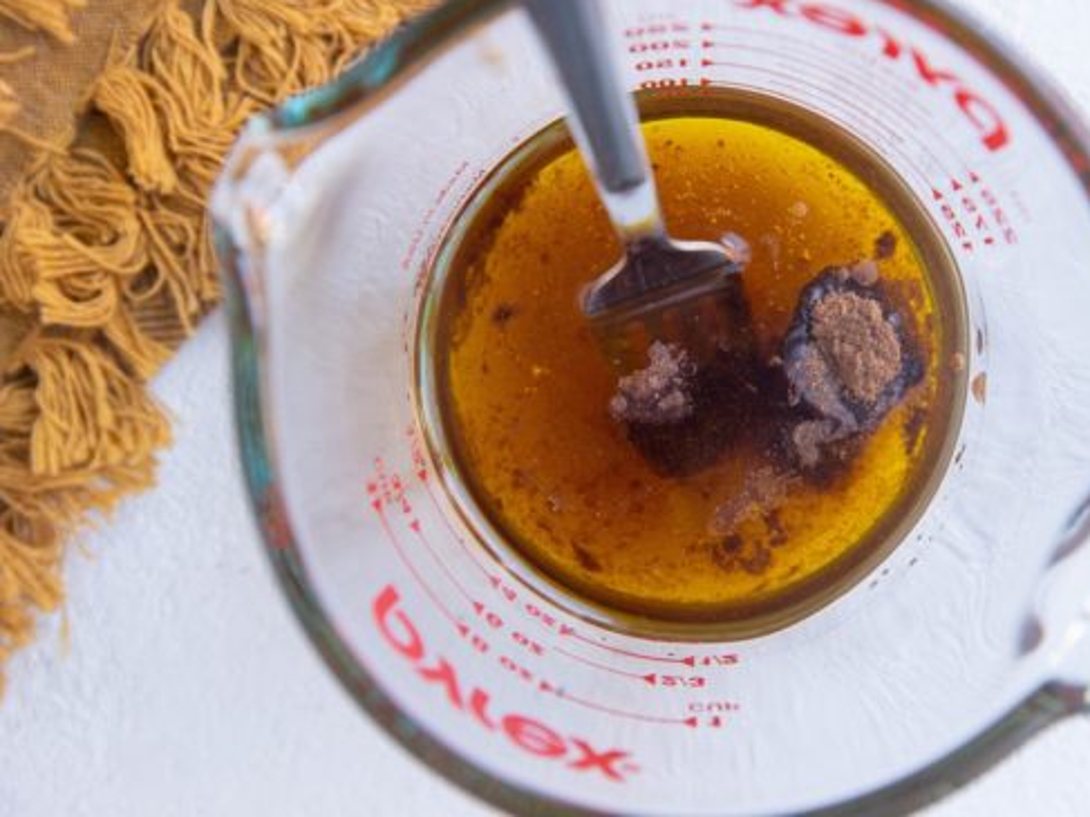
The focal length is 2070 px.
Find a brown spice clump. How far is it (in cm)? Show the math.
Pixel: (858, 343)
Edges: (833, 294), (880, 392)
Span in the image = √((880 − 833)² + (392 − 294)²) = 109 px
Real span ≈ 1.5 cm
Depth = focal length × real span ÷ span in the image = 2070 × 1.5 ÷ 109 = 28.5 cm
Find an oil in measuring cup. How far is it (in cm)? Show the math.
Pixel: (565, 388)
Edges: (529, 580), (865, 151)
Span in the image = √((865 − 529)² + (580 − 151)²) = 545 px
Real span ≈ 7.7 cm
Depth = focal length × real span ÷ span in the image = 2070 × 7.7 ÷ 545 = 29.2 cm
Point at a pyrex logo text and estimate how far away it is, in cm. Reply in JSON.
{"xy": [887, 50], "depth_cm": 26.1}
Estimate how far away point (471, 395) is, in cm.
29.2
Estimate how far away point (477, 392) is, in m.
0.292
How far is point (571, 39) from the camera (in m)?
0.209
